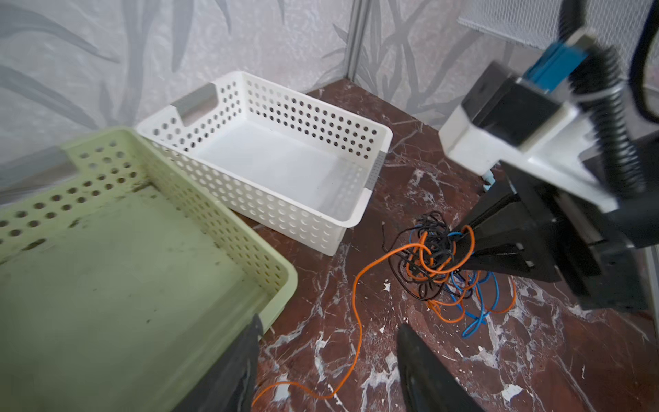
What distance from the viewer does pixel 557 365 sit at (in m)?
0.271

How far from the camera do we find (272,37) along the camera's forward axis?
47.2 cm

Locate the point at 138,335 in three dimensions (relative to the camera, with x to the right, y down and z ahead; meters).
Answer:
(-0.186, 0.119, 0.225)

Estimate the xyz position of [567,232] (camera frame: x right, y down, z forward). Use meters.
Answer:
(0.151, 0.016, 0.145)

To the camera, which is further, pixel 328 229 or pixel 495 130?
pixel 328 229

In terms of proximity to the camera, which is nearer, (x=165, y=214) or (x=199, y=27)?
(x=165, y=214)

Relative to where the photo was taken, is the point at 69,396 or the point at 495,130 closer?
the point at 495,130

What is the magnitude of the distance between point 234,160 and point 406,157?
330 mm

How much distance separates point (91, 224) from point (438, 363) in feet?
1.292

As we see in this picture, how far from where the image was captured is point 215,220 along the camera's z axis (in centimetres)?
25.8

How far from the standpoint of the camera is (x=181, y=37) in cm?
35.6

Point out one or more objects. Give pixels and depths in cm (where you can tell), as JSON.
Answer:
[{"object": "green basket", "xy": [107, 249], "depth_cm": 27.1}, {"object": "desk", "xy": [535, 356], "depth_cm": 27.4}, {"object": "orange strand", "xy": [358, 321]}, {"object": "white basket", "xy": [284, 168], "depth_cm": 39.5}, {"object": "cables", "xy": [438, 264]}]

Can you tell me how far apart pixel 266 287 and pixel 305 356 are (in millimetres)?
79

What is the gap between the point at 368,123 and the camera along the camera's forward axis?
37.7 cm

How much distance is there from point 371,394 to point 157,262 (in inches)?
10.68

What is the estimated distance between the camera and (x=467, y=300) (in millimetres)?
303

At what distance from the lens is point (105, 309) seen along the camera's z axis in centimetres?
23.5

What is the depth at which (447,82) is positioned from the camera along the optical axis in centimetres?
56.5
